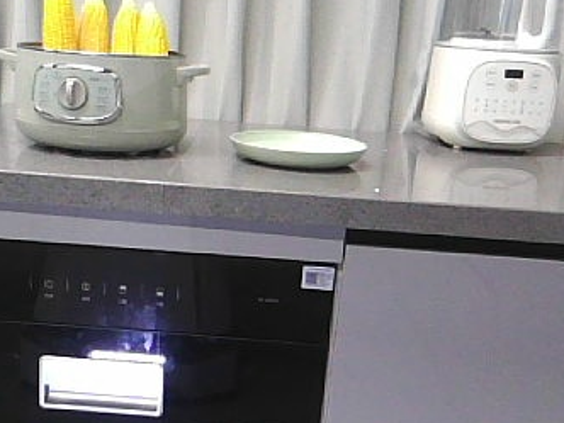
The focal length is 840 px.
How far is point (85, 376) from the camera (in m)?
1.14
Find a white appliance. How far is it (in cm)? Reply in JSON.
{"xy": [493, 80], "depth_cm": 139.0}
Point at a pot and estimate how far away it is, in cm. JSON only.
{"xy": [104, 102], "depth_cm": 118.7}
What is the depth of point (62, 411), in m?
1.14
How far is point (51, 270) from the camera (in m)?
1.09
